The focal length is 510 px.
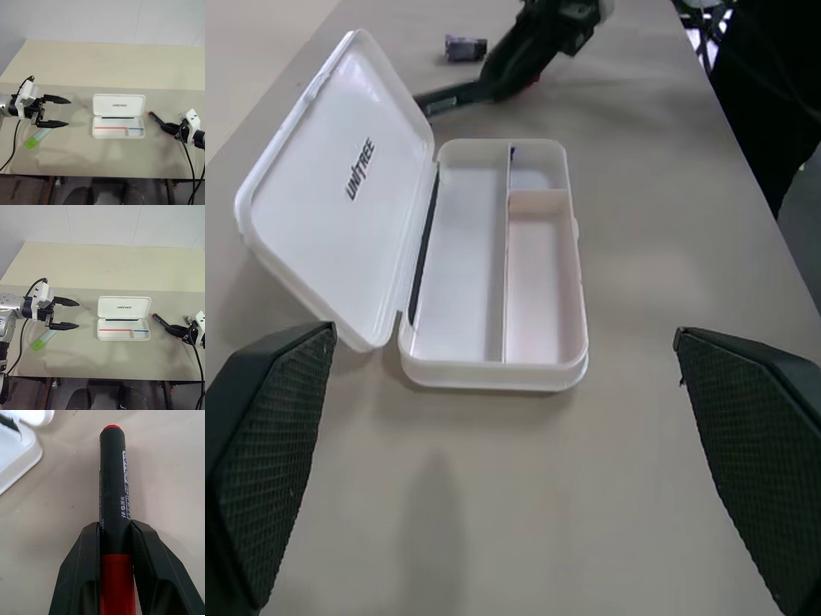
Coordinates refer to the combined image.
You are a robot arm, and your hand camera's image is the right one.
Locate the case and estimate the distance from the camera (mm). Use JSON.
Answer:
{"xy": [448, 245], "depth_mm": 290}

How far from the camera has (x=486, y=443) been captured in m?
0.213

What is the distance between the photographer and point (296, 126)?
213 mm

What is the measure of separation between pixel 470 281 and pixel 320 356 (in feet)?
0.596

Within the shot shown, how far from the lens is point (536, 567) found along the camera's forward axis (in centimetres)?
18.0

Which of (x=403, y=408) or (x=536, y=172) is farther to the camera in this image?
(x=536, y=172)

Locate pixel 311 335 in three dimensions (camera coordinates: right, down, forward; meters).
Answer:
(-0.038, 0.005, 0.092)

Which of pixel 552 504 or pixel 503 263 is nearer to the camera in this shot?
pixel 552 504

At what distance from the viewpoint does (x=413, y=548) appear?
18.3 cm

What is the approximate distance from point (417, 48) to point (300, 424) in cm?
47.7

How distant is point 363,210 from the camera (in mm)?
245

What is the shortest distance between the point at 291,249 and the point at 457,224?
13.0 centimetres

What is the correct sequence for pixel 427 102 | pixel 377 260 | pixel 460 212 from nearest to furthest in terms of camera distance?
pixel 377 260 < pixel 460 212 < pixel 427 102

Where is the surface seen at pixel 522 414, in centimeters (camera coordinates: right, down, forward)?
(0.4, 4.7, 22.2)

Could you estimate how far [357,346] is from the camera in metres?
0.206

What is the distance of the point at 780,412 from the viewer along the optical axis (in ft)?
0.239

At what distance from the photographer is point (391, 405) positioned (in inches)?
8.83

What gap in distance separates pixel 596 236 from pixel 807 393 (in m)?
0.234
